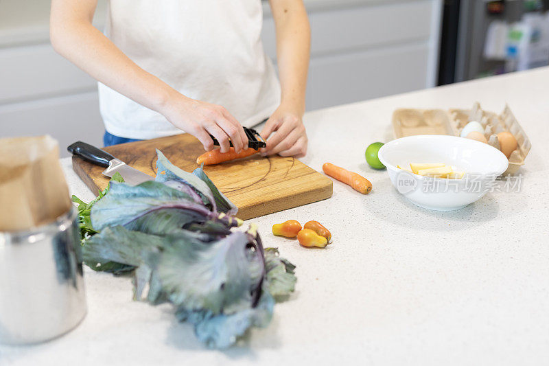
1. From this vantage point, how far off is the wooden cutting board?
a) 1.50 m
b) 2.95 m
a)
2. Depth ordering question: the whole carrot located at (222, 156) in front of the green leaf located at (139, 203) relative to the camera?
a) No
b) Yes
a)
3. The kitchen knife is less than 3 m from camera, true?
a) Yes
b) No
a)
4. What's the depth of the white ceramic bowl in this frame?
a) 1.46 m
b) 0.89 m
a)
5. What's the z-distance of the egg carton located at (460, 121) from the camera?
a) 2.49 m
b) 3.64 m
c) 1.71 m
c)
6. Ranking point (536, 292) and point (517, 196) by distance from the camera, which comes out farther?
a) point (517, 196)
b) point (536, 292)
a)
